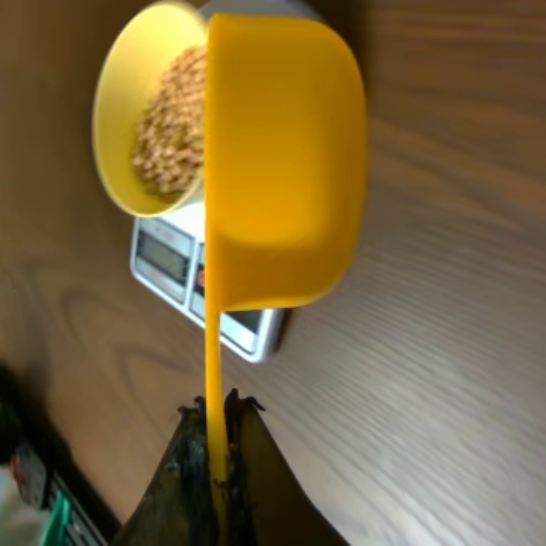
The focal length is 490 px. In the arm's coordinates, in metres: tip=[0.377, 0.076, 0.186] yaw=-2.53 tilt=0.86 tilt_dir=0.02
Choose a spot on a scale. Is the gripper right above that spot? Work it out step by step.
Scale: at (169, 235)
Spot straight below the gripper: (493, 346)
Offset right in the picture ≈ -0.216 m
Offset up in the picture ≈ 0.063 m
Picture right, in the arm's axes = (cos(yaw), sin(yaw)) = (cos(-2.53), sin(-2.53)) = (-0.819, -0.574)
Picture up, in the arm's axes = (-sin(yaw), cos(yaw)) = (0.574, -0.819)
Move = offset right × picture right + offset up × picture up = -0.216 × (-0.819, -0.574) + 0.063 × (0.574, -0.819) = (0.213, 0.072) m
Goal = tip + move = (0.377, 0.076) + (0.213, 0.072) = (0.590, 0.148) m
Distance to move = √(0.213² + 0.072²) = 0.225 m
Lined up (within 0.02 m)? 0.225 ≥ 0.02, so no
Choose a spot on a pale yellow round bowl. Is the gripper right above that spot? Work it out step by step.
Pale yellow round bowl: at (166, 29)
Spot straight below the gripper: (493, 346)
Offset right in the picture ≈ -0.159 m
Offset up in the picture ≈ 0.183 m
Picture right, in the arm's axes = (cos(yaw), sin(yaw)) = (cos(-2.53), sin(-2.53)) = (-0.819, -0.574)
Picture up, in the arm's axes = (-sin(yaw), cos(yaw)) = (0.574, -0.819)
Move = offset right × picture right + offset up × picture up = -0.159 × (-0.819, -0.574) + 0.183 × (0.574, -0.819) = (0.235, -0.059) m
Goal = tip + move = (0.377, 0.076) + (0.235, -0.059) = (0.612, 0.017) m
Distance to move = √(0.235² + (-0.059)²) = 0.242 m
Lined up (within 0.02 m)? 0.242 ≥ 0.02, so no
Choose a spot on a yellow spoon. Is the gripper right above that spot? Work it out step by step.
Yellow spoon: at (287, 152)
Spot straight below the gripper: (493, 346)
Offset right in the picture ≈ 0.010 m (measured parallel to the ground, though from here the point appears left of the landing spot)
Offset up in the picture ≈ 0.058 m
Picture right, in the arm's axes = (cos(yaw), sin(yaw)) = (cos(-2.53), sin(-2.53)) = (-0.819, -0.574)
Picture up, in the arm's axes = (-sin(yaw), cos(yaw)) = (0.574, -0.819)
Move = offset right × picture right + offset up × picture up = 0.010 × (-0.819, -0.574) + 0.058 × (0.574, -0.819) = (0.025, -0.053) m
Goal = tip + move = (0.377, 0.076) + (0.025, -0.053) = (0.402, 0.023) m
Distance to move = √(0.025² + (-0.053)²) = 0.059 m
Lined up (within 0.02 m)? 0.059 ≥ 0.02, so no
